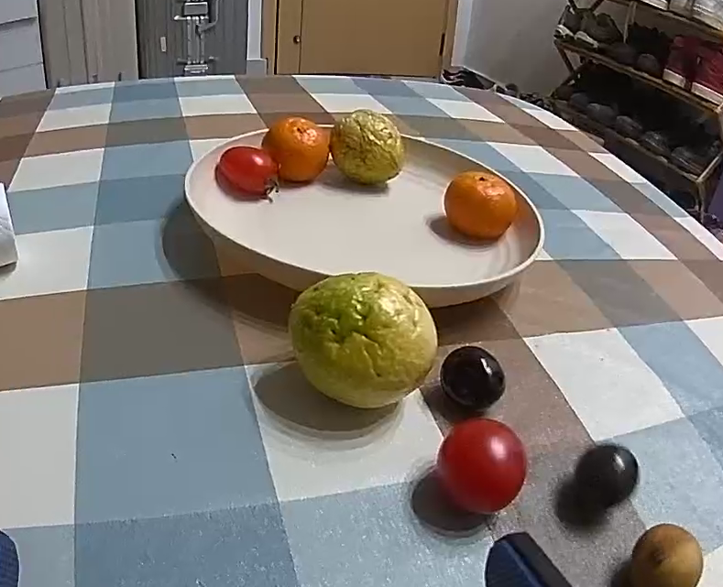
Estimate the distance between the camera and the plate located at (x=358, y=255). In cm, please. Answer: 33.4
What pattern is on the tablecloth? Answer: Blue, brown and white checks
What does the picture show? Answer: It shows various small fruits on and around a pale plate on a table.
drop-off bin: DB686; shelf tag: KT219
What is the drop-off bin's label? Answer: The drop-off bin's label is DB686.
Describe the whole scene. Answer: A table with a checked cloth holds a pale plate with two orange fruits, a red tomato-like fruit and a wrinkled yellow-green fruit. In front of the plate are another wrinkled yellow-green fruit, a round red one, two dark round ones and a small brown one. Behind the table are a wooden door and a rack of shoes.
